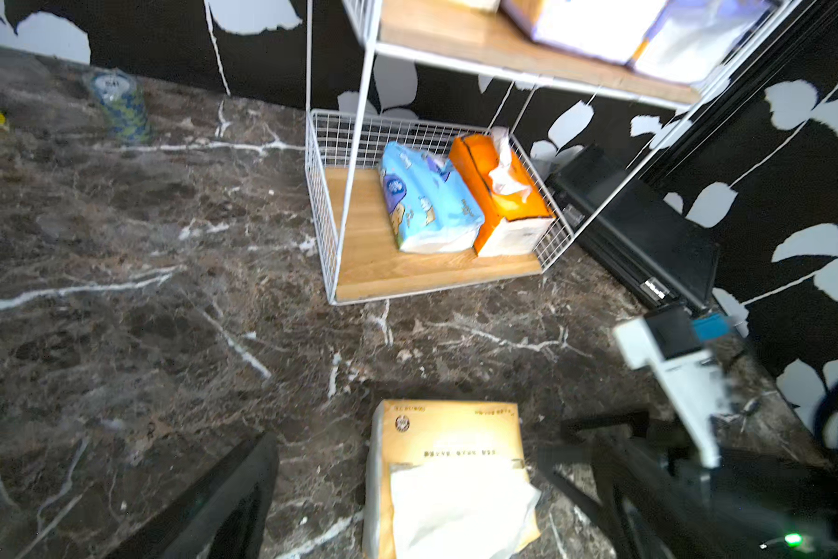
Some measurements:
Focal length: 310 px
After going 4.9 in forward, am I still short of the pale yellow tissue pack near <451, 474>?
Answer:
No.
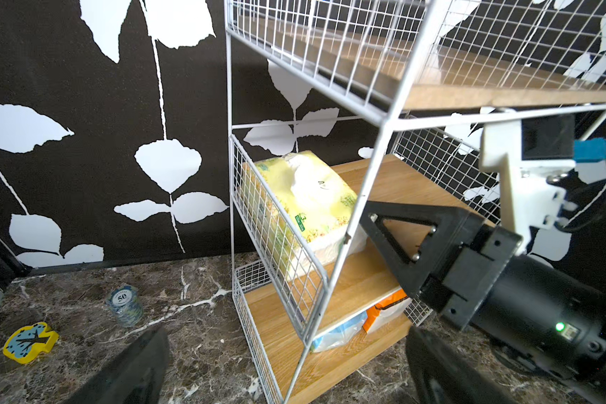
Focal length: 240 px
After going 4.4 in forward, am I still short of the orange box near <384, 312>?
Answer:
Yes.
